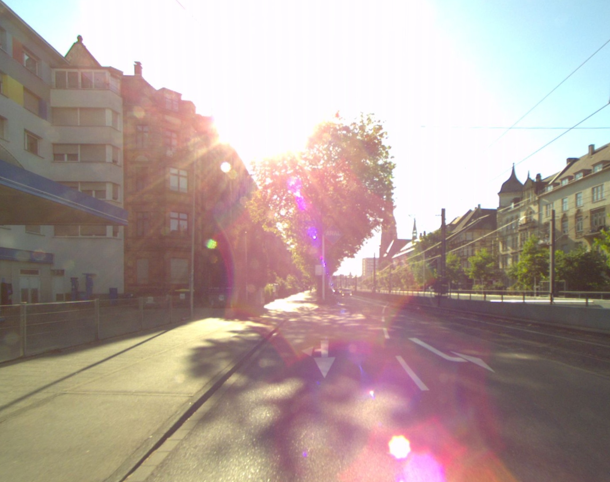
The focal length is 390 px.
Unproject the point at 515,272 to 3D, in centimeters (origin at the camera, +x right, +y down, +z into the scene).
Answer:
(3148, 472, 5589)

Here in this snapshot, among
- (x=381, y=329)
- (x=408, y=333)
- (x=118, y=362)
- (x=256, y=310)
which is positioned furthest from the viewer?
(x=256, y=310)

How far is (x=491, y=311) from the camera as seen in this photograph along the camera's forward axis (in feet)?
61.5

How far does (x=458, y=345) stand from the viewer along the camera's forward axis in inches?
396

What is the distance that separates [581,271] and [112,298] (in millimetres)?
46598

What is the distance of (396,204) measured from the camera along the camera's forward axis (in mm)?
40788

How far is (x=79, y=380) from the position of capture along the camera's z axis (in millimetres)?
6689

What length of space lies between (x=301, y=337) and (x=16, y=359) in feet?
25.5

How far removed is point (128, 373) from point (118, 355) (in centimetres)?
208

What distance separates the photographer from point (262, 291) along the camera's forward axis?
105 ft

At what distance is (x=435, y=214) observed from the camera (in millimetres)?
27496

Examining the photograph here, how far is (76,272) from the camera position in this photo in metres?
30.9

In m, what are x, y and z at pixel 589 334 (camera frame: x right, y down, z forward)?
(8.58, 2.81, 10.93)

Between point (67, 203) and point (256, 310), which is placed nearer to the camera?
point (67, 203)

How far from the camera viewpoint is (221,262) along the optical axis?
3065 cm

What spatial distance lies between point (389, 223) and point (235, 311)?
76.6ft

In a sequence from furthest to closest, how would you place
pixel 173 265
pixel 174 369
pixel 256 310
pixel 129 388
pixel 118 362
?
pixel 173 265 > pixel 256 310 > pixel 118 362 > pixel 174 369 > pixel 129 388

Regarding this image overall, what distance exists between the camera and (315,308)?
31.0 meters

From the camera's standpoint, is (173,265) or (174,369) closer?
(174,369)

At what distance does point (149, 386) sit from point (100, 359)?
2.82 meters

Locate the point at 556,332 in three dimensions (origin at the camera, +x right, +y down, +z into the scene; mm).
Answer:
(8622, 3105, 12488)

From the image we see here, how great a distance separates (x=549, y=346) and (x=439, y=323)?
21.0ft
